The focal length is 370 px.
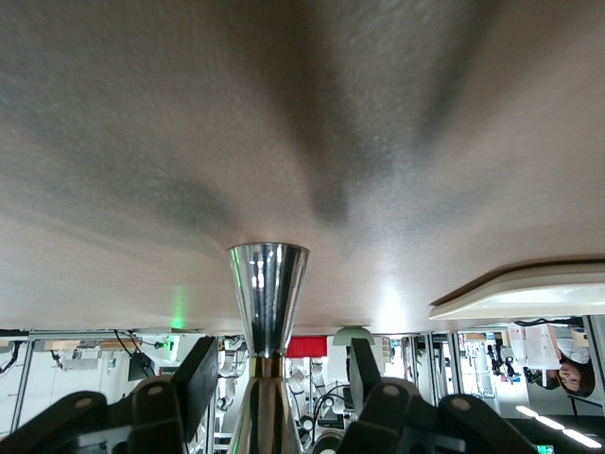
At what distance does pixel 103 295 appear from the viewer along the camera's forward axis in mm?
307

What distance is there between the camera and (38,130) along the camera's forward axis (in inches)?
2.85

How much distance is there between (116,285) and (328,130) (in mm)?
233

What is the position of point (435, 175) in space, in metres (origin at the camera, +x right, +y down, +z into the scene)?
(0.034, -0.015, 0.096)

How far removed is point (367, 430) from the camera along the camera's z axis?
0.089m

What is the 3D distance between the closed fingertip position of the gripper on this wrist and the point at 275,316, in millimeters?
24

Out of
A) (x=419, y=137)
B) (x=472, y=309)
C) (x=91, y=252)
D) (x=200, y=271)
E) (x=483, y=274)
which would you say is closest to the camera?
(x=419, y=137)

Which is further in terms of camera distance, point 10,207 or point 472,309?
point 472,309

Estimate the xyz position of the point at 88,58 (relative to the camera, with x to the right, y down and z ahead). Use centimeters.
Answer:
(-3.2, -2.6, 5.4)

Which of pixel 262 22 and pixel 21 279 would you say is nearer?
pixel 262 22

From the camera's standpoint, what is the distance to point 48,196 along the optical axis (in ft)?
0.343

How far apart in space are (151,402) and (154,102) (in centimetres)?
8.7

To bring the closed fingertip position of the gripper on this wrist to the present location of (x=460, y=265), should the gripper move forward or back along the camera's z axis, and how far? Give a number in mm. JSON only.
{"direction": "forward", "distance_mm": 45}

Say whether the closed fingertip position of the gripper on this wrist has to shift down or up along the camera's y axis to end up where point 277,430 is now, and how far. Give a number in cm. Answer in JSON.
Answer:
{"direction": "down", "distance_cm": 1.8}

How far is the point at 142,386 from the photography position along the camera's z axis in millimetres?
117

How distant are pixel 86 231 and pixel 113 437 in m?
0.073

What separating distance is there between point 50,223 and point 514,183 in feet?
0.494

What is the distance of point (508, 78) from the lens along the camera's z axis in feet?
0.196

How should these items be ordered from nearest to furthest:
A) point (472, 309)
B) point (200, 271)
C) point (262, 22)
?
point (262, 22) < point (200, 271) < point (472, 309)

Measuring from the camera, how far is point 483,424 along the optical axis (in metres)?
0.096

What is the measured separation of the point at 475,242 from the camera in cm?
16.1

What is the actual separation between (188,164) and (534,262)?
0.197 meters

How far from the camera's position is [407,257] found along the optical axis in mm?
188

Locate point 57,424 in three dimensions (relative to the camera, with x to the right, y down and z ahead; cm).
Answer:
(-6.6, 5.1, 9.7)

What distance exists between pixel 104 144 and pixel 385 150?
61 mm

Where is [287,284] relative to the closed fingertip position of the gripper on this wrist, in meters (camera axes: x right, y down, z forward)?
(0.002, -0.038, 0.002)

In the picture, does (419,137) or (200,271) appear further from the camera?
(200,271)
